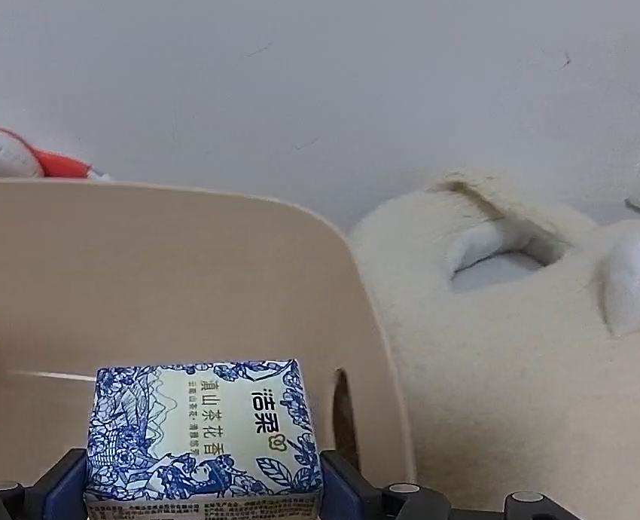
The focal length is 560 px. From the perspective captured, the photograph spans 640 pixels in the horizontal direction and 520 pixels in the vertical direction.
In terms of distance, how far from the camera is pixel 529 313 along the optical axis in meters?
0.211

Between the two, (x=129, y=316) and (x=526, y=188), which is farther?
(x=526, y=188)

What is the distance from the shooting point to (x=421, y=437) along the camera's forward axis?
204mm

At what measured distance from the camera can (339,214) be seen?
1.361 feet

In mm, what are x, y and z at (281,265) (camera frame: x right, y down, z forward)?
(-16, 2, 242)

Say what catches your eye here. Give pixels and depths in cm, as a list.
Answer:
- blue-and-white tissue pack (205, 442): 12.5 cm
- large cream plush (585, 348): 19.0 cm

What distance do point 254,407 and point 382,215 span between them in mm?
191

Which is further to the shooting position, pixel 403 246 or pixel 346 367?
pixel 403 246

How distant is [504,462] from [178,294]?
160 mm

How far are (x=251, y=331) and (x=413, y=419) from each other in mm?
94

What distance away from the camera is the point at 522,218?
0.293 metres

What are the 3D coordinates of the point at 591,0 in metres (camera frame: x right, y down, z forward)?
(0.187, -0.174, 0.315)

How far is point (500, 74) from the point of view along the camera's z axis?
350 millimetres

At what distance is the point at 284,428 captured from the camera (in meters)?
0.133

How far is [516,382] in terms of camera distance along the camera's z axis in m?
0.192

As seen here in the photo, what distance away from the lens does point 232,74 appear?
35.4 cm

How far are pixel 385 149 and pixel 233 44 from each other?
4.87 inches

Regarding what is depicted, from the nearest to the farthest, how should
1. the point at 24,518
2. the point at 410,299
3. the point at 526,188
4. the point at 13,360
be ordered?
the point at 24,518
the point at 410,299
the point at 13,360
the point at 526,188
